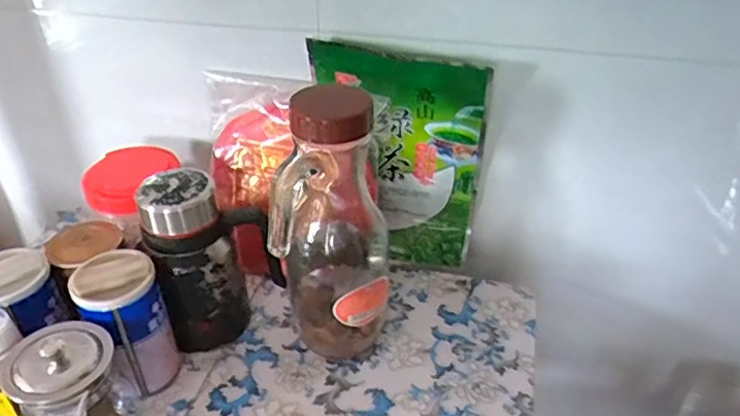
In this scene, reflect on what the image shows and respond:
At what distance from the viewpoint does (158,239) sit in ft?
1.703

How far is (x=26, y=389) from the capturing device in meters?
0.425

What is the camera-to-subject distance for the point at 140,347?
508 millimetres

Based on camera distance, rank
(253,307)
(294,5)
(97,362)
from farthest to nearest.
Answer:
1. (253,307)
2. (294,5)
3. (97,362)

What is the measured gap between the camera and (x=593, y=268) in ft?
2.151

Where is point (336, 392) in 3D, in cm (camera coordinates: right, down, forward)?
(-3.0, 16.6, 54.1)

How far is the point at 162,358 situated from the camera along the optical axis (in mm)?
534

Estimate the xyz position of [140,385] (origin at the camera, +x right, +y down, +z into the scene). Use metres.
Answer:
(-0.200, 0.155, 0.525)

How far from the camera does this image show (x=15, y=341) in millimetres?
465

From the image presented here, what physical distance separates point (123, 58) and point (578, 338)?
2.007 ft

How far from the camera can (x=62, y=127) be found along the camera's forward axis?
2.352ft

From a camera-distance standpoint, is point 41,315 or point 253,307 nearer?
point 41,315

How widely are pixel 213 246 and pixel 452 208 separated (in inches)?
10.03

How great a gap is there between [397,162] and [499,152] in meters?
0.106

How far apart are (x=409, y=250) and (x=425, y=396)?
186 mm

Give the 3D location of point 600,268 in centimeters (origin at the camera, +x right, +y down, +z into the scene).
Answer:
(25.1, 6.6, 65.6)

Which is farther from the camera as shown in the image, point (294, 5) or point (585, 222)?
point (585, 222)

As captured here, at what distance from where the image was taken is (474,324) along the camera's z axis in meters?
0.607

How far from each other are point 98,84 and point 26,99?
105mm

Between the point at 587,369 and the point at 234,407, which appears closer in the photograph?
the point at 234,407

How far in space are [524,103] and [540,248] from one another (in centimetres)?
17.1

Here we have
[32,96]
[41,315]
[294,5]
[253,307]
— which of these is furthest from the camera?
[32,96]

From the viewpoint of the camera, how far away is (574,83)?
0.533 metres
